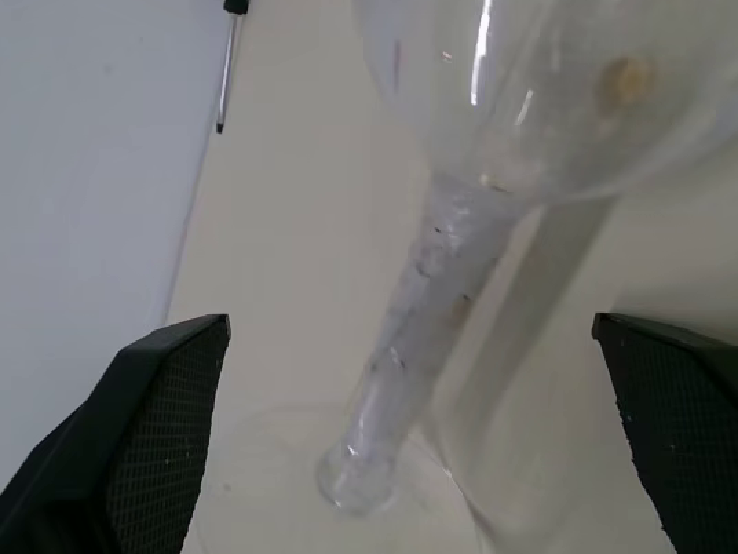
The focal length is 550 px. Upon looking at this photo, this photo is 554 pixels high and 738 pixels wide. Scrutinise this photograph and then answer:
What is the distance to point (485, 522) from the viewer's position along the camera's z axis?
0.137 m

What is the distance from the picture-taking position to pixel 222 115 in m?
0.441

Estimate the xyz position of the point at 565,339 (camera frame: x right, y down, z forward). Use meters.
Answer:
(0.041, 0.013, 0.115)

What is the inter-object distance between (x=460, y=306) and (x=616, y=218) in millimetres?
40

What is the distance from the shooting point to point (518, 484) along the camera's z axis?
128mm

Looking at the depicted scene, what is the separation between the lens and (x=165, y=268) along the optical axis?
524 mm

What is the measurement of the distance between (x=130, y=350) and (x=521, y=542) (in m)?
0.101

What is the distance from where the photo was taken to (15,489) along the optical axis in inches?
2.22

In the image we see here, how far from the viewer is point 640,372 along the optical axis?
0.088 metres

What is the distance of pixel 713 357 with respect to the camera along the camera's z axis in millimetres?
75

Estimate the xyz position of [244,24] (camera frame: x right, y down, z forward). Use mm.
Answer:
(-97, -196, 417)

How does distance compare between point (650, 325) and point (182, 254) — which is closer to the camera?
point (650, 325)

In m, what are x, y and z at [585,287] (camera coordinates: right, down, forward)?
(0.044, 0.002, 0.111)

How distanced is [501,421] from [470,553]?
0.131 feet

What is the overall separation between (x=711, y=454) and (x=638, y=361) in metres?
0.019

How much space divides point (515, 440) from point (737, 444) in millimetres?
62

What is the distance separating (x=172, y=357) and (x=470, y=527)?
0.333 ft

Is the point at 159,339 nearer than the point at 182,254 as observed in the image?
Yes

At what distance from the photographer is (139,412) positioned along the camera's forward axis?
0.208 ft

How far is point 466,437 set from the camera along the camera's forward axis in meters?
0.140
